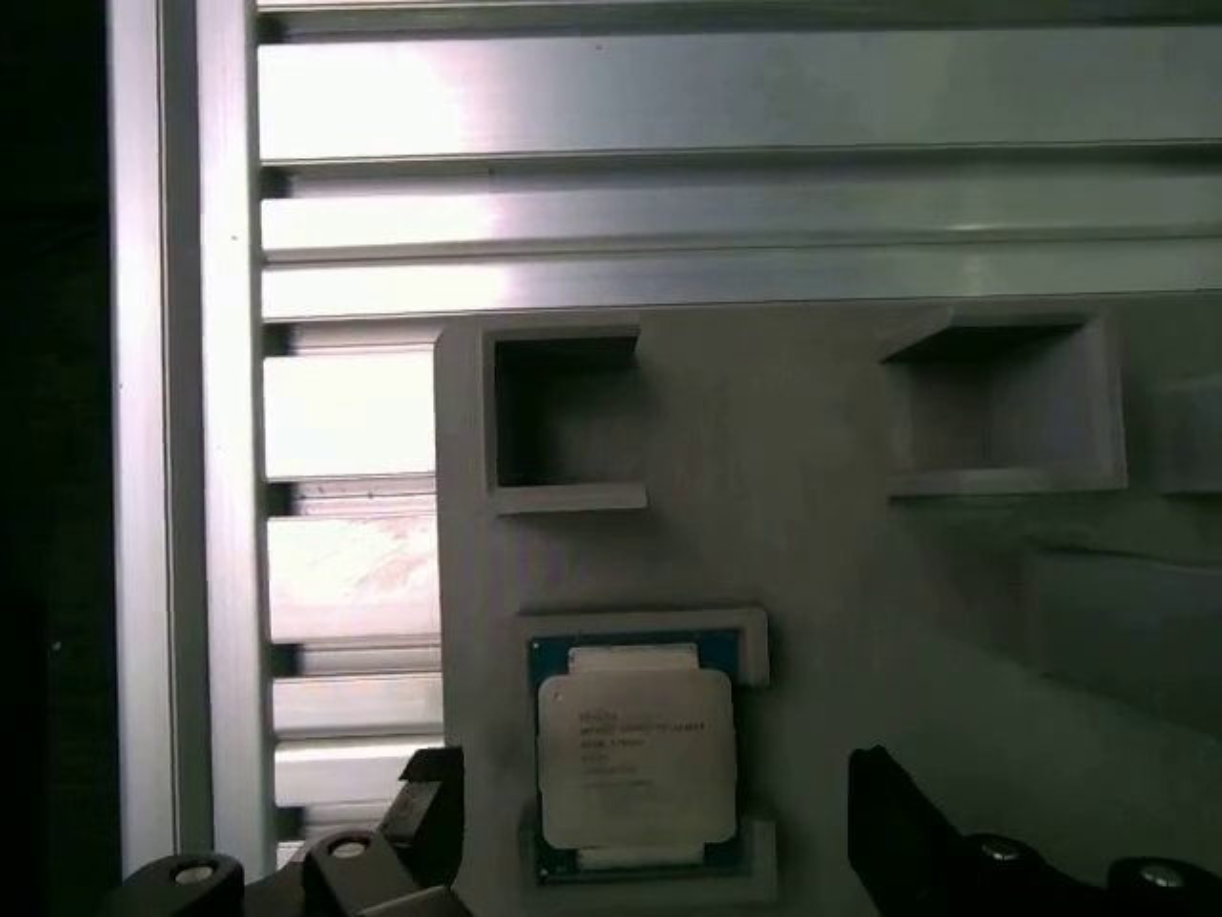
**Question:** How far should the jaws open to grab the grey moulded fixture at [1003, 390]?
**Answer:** 49 mm

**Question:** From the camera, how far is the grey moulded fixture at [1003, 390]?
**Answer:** 177 mm

